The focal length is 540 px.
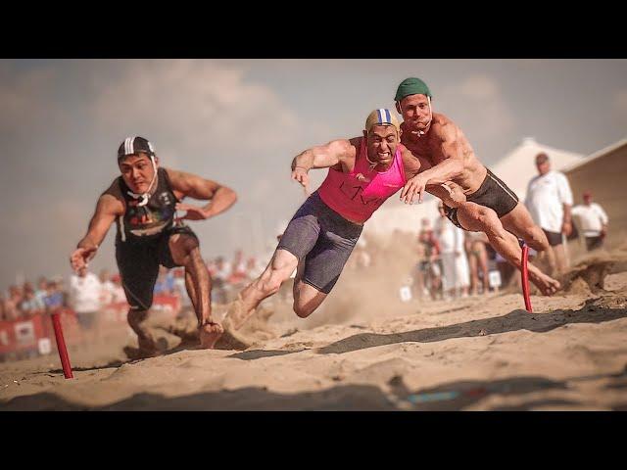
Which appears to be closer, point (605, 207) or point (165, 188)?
point (165, 188)

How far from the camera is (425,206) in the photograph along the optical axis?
22094 millimetres

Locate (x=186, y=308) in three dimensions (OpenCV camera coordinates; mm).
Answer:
(-2589, 1509, 10984)

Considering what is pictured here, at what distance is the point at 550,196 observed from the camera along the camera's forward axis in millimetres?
7859

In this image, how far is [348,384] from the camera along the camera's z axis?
2768 mm

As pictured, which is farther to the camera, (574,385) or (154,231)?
(154,231)

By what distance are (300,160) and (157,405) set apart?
2026mm

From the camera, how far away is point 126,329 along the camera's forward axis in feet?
37.7

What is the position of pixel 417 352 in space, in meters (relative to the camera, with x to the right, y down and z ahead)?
(0.67, 0.76, 3.45)

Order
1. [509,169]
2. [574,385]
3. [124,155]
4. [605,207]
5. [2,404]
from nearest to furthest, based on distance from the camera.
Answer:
[574,385]
[2,404]
[124,155]
[605,207]
[509,169]

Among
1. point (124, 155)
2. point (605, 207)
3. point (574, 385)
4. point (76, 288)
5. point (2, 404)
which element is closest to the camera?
point (574, 385)

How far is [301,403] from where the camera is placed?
2.54 m

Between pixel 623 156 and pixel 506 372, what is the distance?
12.6 metres

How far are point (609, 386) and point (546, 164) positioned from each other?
6282mm

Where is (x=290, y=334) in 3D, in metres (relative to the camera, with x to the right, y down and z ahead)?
(-0.27, 1.16, 6.29)

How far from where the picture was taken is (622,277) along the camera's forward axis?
22.0ft

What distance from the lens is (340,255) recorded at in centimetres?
491

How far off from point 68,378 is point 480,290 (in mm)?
8470

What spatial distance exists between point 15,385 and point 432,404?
3.06 meters

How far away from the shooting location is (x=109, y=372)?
411 cm

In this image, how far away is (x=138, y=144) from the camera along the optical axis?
4.96 meters

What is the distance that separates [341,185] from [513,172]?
18.4 metres

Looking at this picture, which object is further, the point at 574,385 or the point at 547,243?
the point at 547,243
